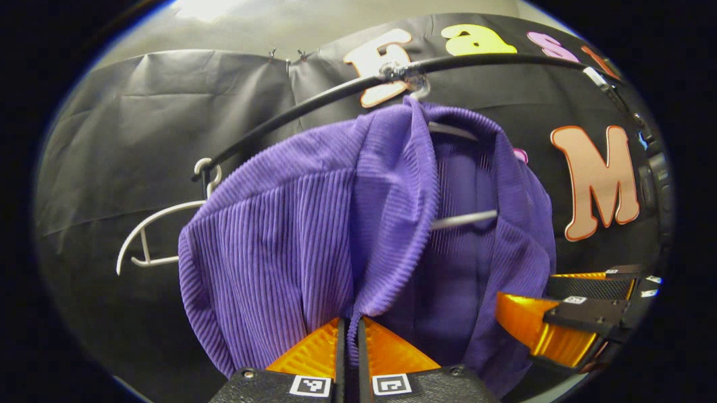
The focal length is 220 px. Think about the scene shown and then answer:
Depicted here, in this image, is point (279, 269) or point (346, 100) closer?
point (279, 269)

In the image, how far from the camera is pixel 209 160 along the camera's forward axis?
0.314 m

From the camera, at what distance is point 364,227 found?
12.4 cm

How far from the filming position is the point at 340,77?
25.32 inches

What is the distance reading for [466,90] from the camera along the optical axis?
1.438 feet

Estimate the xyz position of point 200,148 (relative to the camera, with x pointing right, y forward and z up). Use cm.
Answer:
(-40.2, 43.4, 16.5)

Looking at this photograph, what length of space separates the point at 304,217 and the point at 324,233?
0.049 ft

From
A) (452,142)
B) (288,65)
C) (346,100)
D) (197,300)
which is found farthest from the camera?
(288,65)

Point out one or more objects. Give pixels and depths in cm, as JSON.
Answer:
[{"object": "purple ribbed shirt", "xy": [324, 229], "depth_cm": 11.4}, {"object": "dark rail", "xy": [298, 111], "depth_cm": 22.4}]

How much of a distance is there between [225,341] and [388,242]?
12.7cm

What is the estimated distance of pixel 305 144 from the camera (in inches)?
5.12

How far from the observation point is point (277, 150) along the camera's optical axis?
0.413ft

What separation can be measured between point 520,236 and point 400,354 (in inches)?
5.53

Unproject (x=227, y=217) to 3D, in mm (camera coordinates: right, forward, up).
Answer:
(-74, 106, -9)

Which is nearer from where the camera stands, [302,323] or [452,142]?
[302,323]

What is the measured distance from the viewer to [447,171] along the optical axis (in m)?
0.171

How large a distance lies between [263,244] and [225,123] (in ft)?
1.921

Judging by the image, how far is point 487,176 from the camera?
0.544ft
